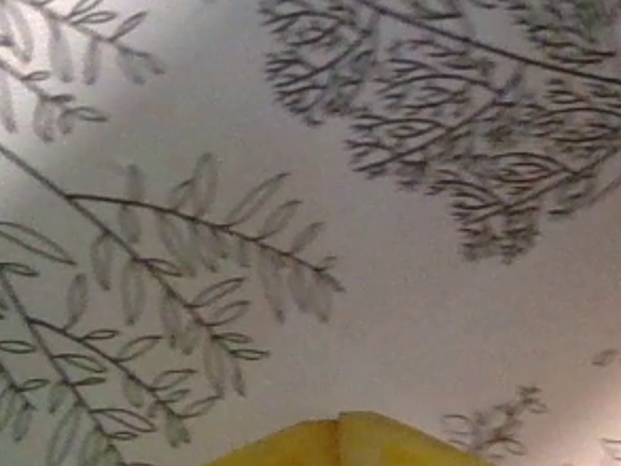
Point 236,348 lies at roughly 99 millimetres from the camera.
The straight-line distance between point 458,409 and point 511,390 is 8 millimetres.
The camera is separated from point 545,284 by 109 millimetres.
From the lens, point 524,308 is about 109 millimetres away.
From the lens, point 511,390 is about 112 millimetres away.
The range from the camera to point 458,392 is 110 millimetres.
